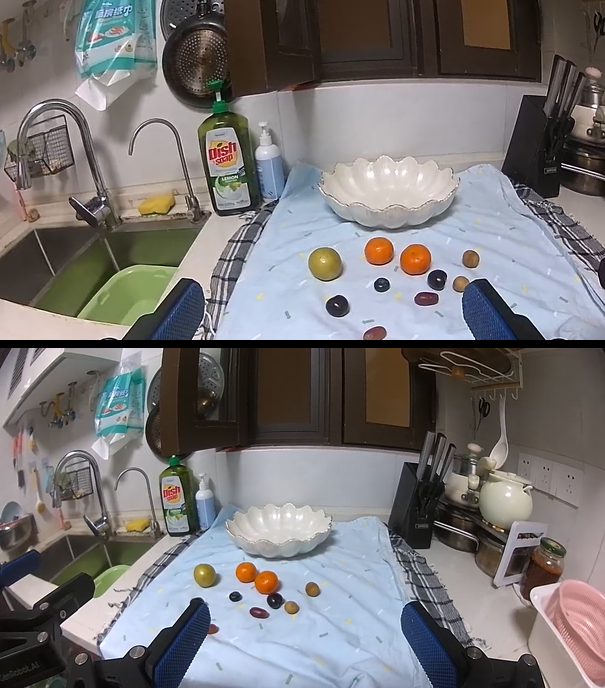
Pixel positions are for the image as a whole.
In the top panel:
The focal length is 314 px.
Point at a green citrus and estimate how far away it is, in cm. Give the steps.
Position in the image: (324, 264)
Opposite edges: (320, 247), (330, 280)
Size in the image = √((330 − 320)² + (280 − 247)²) = 34 px
True size ≈ 5.1 cm
Depth = focal length × true size ÷ size in the image = 314 × 5.1 ÷ 34 = 47.1 cm
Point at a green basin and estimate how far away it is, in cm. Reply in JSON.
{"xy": [128, 294], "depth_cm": 66.2}
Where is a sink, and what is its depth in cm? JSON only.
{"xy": [82, 268], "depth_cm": 58.1}
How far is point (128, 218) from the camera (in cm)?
72.9
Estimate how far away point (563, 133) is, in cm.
55.2
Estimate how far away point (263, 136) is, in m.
0.68
